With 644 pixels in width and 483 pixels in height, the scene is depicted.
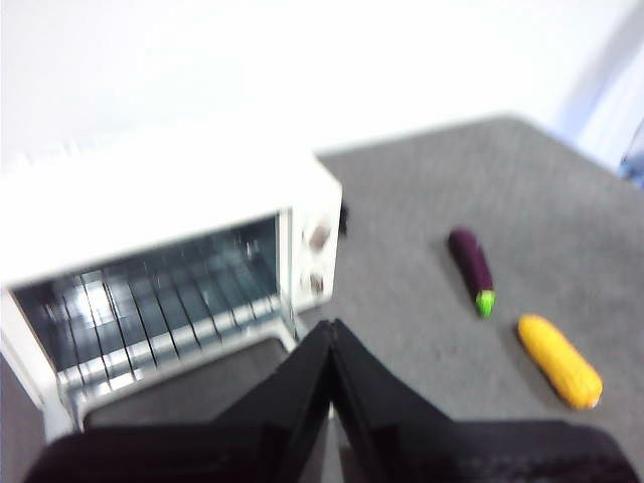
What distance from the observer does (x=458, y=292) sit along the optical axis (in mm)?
686

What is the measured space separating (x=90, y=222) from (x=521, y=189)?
77.2 cm

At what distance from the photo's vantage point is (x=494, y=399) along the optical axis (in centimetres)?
55.3

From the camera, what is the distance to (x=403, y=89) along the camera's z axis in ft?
3.18

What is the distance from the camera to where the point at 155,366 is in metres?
0.51

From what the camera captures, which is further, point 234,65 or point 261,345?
point 234,65

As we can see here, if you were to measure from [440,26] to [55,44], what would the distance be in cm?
67.8

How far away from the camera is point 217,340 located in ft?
1.79

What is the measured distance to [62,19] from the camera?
62.0cm

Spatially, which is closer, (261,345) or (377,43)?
(261,345)

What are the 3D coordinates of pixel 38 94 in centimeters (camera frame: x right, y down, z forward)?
(-42.0, -21.5, 66.3)

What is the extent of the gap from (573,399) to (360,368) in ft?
1.79

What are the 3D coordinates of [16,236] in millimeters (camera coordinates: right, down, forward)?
(-284, -5, 417)

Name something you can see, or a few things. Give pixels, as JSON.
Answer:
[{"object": "oven", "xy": [172, 252]}]

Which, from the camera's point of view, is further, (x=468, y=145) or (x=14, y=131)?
(x=468, y=145)

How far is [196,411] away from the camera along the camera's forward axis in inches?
20.41

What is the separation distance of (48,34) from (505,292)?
2.442 feet

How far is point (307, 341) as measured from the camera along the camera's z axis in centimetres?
11.5
